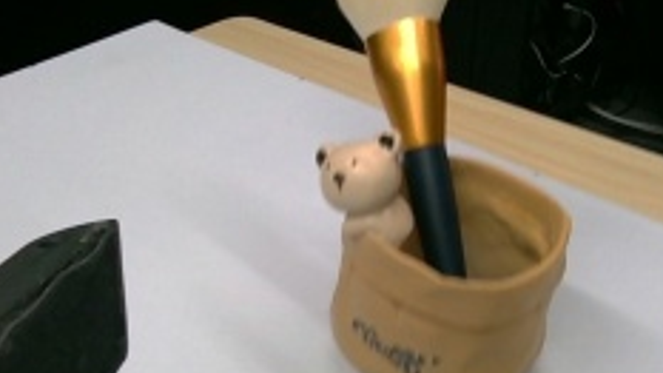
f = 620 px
Operator: Which vertical direction in the image is the dark blue handle from the gold ferrule? Answer up or down.
Robot: down
Operator: Is the 4.2 centimeters opening of the gripper wide enough for the gold ferrule? (yes/no)
Robot: yes
